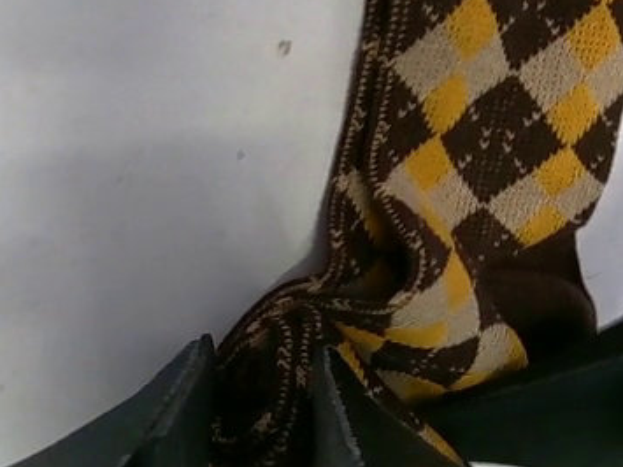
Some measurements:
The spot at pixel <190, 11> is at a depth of one hundred twenty-five millimetres.
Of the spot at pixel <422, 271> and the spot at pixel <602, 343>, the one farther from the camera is the spot at pixel <602, 343>.
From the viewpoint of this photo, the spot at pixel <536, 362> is one hundred seventy-four millimetres away.
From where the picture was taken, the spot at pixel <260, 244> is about one hundred fifty-three millimetres away.
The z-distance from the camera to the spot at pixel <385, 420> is ninety-nine millimetres.
